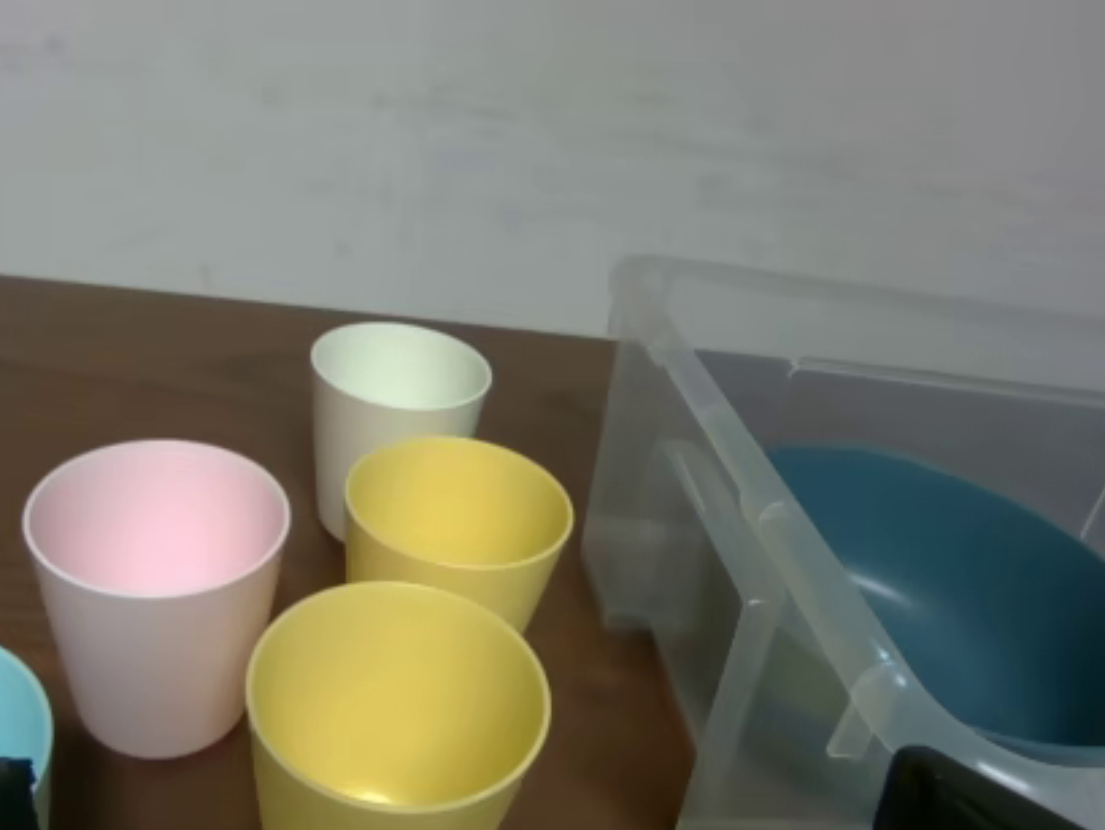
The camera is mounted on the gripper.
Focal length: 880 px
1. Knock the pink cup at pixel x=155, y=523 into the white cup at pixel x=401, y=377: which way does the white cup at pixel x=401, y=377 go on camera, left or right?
right
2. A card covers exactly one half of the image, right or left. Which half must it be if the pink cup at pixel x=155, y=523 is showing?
right
